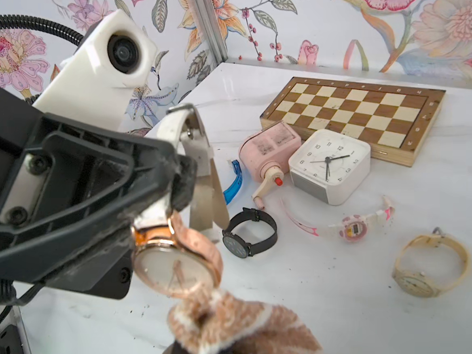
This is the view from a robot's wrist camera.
### So how far away from us is the black-strapped watch at (243,249) in this picture?
About 36.2cm.

### In the real world, how wide is the black-strapped watch at (243,249)?
7.6cm or so.

### Figure out the length of the beige watch at (415,283).
My estimate is 7.9cm.

### Where along the depth axis is the brown striped cloth, counting from the camera?
The brown striped cloth sits about 7.9cm away.

